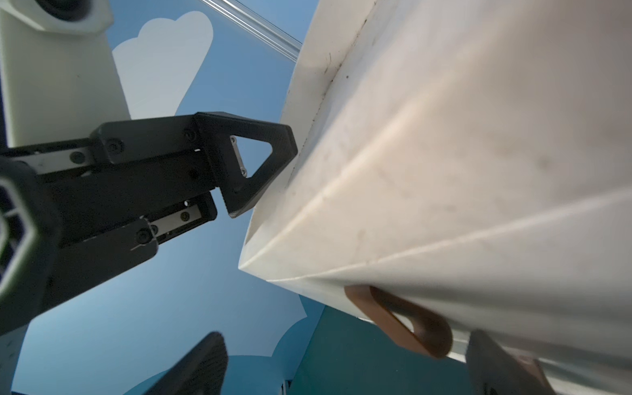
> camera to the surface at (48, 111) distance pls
13.2 centimeters
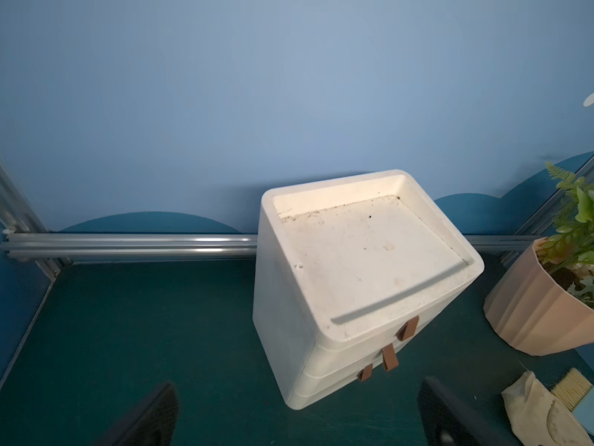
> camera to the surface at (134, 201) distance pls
47.5 centimeters
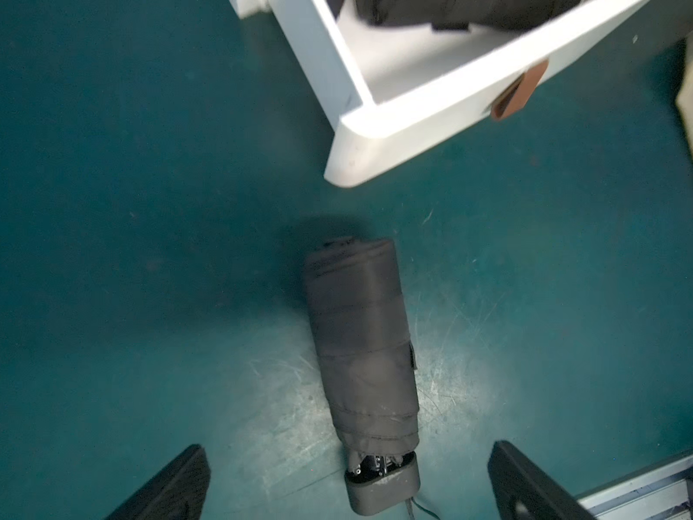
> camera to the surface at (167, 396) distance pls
19.9 centimeters
